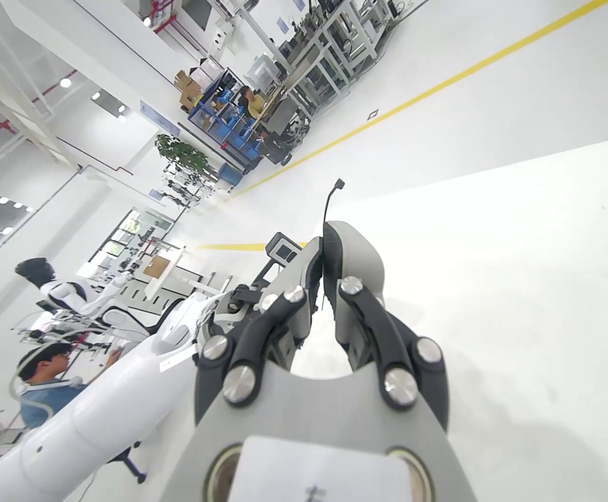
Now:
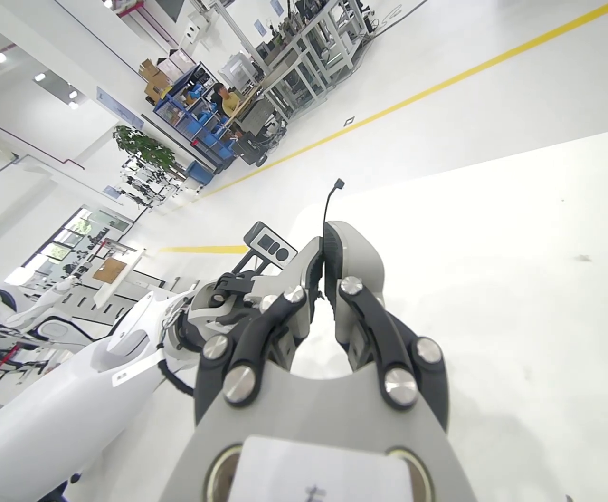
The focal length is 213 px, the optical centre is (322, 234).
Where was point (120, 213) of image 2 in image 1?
[163, 214]
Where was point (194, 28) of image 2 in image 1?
[221, 34]
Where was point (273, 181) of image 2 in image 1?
[298, 180]
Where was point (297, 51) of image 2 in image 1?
[319, 46]
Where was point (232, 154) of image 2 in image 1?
[258, 154]
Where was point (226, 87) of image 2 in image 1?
[251, 90]
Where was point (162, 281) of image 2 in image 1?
[200, 276]
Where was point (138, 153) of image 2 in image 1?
[177, 158]
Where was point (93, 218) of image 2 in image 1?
[142, 219]
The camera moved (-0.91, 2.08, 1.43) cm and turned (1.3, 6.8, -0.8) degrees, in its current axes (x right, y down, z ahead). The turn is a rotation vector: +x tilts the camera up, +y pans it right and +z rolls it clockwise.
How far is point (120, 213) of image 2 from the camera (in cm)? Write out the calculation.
Match in image 1: (163, 214)
Lens distortion: small
Corrected for the turn = (163, 214) rotated by (-1.3, -6.8, 0.8) degrees = (120, 214)
Shift in y = 214 - 213 = 1 px, too small to triangulate
Depth ~ 524.7 cm
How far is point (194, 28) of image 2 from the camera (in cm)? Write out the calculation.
Match in image 1: (221, 34)
Lens distortion: small
Corrected for the turn = (221, 34) rotated by (-1.3, -6.8, 0.8) degrees = (194, 29)
Shift in y = 29 - 28 = 1 px, too small to triangulate
Depth ~ 407.0 cm
